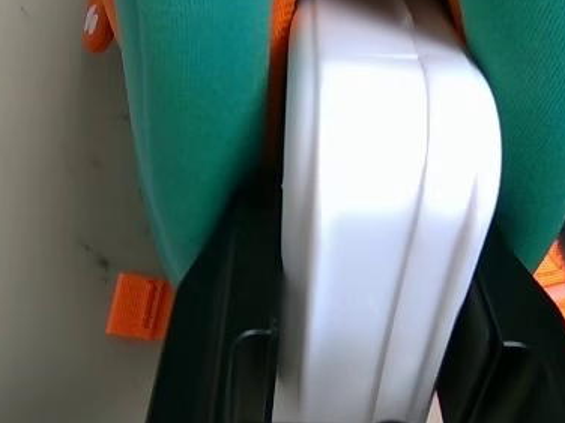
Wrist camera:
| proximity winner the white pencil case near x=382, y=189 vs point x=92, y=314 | the white pencil case near x=382, y=189 |
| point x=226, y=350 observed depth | 0.080m |
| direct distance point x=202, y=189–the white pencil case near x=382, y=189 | 0.042m |
